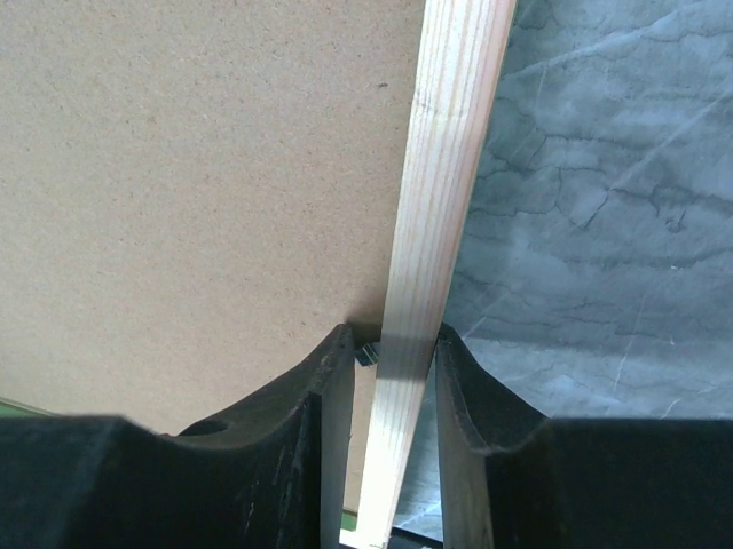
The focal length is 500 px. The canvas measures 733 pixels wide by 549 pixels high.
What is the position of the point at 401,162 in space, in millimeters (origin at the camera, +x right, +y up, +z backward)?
(8, 26, -116)

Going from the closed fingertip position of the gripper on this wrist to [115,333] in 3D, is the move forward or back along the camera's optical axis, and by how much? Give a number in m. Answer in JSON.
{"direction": "forward", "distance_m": 0.042}

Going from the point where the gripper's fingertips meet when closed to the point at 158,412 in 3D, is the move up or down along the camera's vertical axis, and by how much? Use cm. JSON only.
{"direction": "down", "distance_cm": 4.0}

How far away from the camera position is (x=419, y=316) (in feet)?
0.418

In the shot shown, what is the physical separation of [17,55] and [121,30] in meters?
0.033

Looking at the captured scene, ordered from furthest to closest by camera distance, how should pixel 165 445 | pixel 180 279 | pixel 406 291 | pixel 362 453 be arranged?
pixel 362 453 > pixel 180 279 > pixel 406 291 > pixel 165 445

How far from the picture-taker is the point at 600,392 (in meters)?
0.150

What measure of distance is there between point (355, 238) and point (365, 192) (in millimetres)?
14

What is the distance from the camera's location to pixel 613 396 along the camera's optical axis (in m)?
0.150

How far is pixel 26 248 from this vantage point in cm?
17.6

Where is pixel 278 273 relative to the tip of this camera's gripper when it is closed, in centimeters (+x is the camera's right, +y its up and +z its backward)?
(-3.4, 1.8, 0.1)

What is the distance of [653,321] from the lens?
130 mm

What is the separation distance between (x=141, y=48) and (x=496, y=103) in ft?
0.271

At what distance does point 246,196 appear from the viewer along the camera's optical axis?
0.442ft

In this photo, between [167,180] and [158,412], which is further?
[158,412]

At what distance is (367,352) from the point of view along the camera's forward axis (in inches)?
6.05

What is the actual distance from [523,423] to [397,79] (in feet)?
0.241

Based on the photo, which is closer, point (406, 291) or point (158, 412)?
point (406, 291)

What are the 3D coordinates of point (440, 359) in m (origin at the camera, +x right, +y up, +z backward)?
(0.017, -0.020, -0.113)

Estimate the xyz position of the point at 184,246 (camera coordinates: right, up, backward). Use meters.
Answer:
(-0.053, 0.008, -0.153)

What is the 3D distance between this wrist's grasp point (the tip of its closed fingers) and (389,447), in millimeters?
45

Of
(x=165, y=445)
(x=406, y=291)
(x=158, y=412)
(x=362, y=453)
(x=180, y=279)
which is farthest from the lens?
(x=158, y=412)

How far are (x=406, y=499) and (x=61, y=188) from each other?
18.0 cm

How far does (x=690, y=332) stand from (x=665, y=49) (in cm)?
7.6

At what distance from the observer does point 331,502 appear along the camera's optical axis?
0.098m

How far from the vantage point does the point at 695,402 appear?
0.141m

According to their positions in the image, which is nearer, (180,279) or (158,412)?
(180,279)
